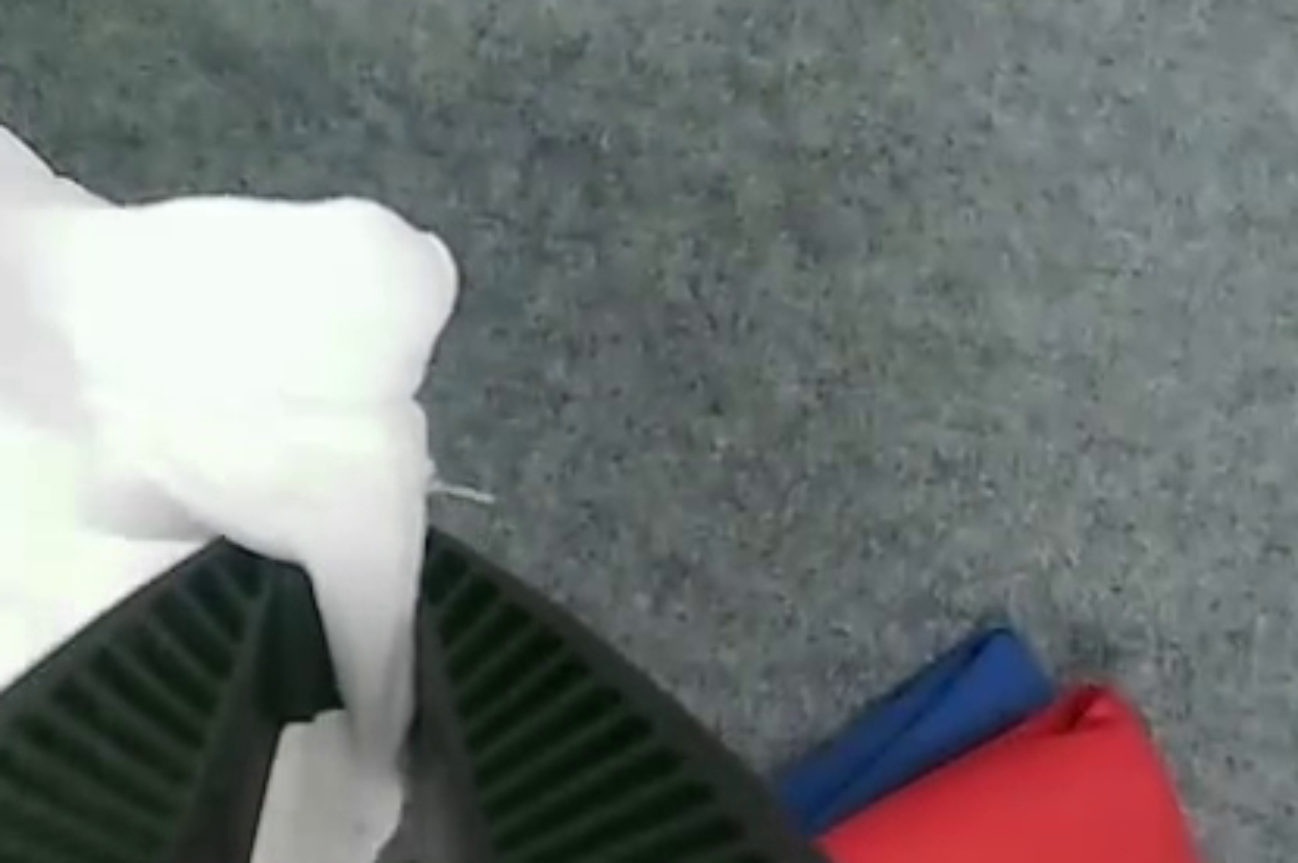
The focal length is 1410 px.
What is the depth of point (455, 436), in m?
0.295
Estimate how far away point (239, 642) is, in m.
0.113
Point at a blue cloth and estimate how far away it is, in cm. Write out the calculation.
Position in the image: (983, 683)
Endpoints: (888, 695), (932, 767)
Apparent span = √((932 - 888)² + (767 - 695)²) = 84 px
Physical span ≈ 1.8 cm
Depth = focal length · physical span / apparent span = 1410 · 1.8 / 84 = 30.2 cm
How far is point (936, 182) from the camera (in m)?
0.336
